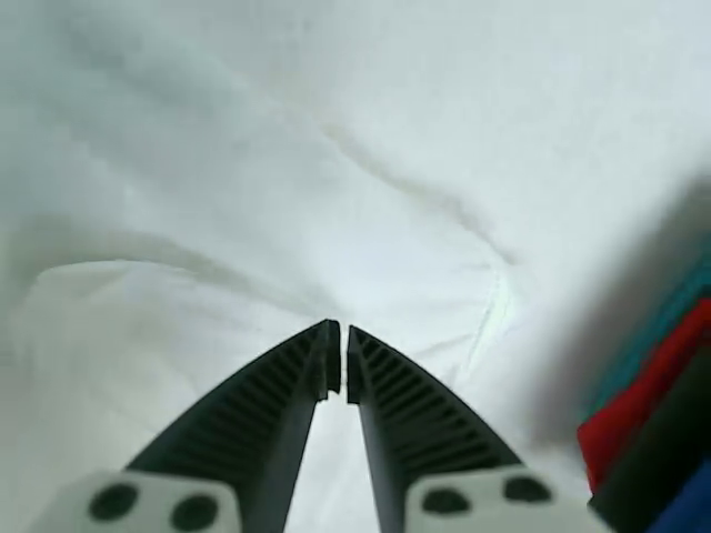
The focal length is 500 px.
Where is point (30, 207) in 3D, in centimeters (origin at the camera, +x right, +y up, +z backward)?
(-12.3, 2.2, -18.3)

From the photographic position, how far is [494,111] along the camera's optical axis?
0.174 metres

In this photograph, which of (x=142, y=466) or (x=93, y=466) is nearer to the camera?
(x=142, y=466)

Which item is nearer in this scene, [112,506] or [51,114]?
[112,506]

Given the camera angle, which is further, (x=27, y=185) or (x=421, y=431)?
(x=27, y=185)

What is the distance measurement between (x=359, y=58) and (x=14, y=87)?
11.8 cm

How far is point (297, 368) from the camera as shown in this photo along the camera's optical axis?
114 mm

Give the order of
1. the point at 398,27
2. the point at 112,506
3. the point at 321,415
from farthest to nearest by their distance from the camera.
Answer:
the point at 321,415
the point at 398,27
the point at 112,506

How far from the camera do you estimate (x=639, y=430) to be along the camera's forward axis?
0.571 ft

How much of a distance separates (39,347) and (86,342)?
0.019 metres

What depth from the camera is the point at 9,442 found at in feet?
0.706

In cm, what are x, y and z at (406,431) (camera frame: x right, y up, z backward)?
(0.7, -3.1, -9.3)

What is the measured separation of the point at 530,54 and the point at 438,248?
73 mm

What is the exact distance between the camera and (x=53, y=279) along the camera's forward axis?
19.2 cm

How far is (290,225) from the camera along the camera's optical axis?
7.34 inches

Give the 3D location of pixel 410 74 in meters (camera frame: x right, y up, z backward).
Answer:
(0.015, 0.065, -0.170)

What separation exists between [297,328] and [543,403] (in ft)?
0.353

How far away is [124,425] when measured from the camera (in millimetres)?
213

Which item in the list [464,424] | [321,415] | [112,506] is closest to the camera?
[112,506]

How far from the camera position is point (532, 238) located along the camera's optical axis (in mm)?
188

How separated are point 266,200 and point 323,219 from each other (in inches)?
0.87

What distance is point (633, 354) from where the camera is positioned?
196 mm
